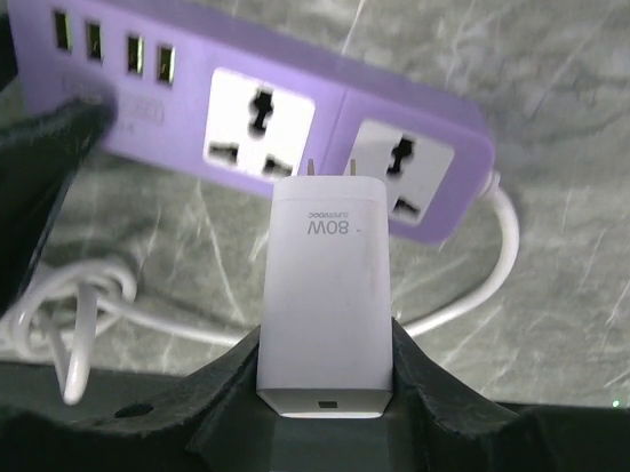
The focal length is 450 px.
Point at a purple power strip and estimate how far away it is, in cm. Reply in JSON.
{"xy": [333, 97], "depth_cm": 14.3}
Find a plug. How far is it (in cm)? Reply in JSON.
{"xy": [325, 297], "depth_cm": 10.6}
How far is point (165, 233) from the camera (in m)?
0.221
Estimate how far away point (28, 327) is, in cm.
22.3
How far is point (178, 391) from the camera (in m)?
0.086
